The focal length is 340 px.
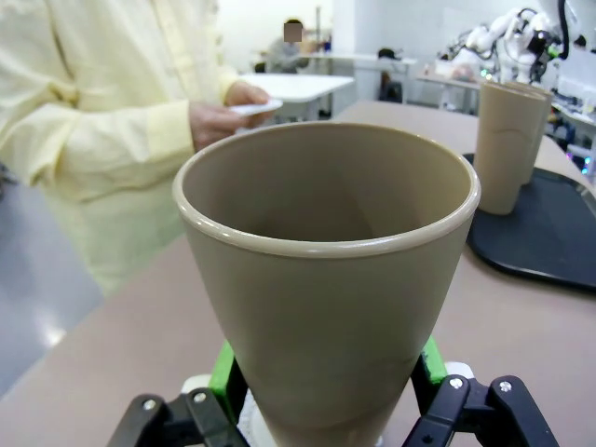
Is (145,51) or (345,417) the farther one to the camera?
(145,51)

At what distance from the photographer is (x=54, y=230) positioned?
1.791 meters

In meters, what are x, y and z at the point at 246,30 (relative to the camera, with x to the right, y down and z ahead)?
(-0.715, -2.768, 4.147)

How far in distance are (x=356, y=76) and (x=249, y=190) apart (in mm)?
3436

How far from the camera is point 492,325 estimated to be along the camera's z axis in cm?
23.9

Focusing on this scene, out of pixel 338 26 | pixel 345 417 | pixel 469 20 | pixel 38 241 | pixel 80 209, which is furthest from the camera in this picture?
pixel 469 20

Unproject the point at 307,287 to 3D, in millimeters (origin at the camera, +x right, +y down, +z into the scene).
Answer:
(2, 11, 62)

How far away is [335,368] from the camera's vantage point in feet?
0.254

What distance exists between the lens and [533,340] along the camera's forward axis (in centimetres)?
22.0

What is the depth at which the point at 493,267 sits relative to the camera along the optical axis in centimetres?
29.9

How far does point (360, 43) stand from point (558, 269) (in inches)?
137.73

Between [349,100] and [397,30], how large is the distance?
71.48 inches

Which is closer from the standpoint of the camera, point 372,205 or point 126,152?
point 372,205

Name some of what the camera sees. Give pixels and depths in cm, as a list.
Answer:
- cup (326,270): 5.9 cm

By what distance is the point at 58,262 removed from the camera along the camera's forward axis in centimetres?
153.7

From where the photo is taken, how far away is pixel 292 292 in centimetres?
6.3

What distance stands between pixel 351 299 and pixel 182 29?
56.4 cm

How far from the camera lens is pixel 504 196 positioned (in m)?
0.368
